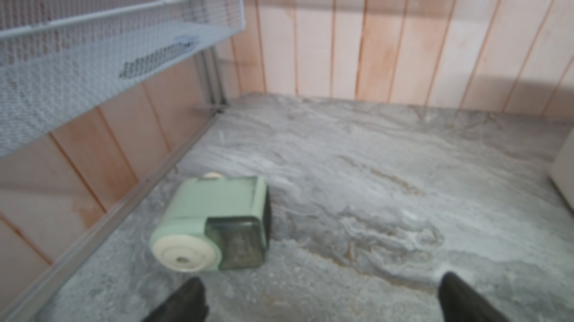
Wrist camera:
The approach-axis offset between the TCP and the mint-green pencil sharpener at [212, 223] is 3.1 inches.
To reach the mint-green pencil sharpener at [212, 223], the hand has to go left.
